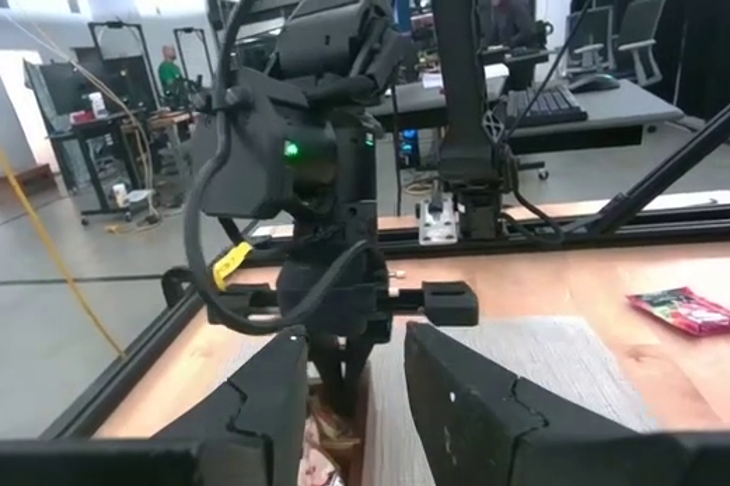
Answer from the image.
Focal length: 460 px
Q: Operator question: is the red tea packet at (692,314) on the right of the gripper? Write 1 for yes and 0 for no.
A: 1
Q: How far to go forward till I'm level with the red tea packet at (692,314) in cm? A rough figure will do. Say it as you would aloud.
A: Twenty-seven centimetres.
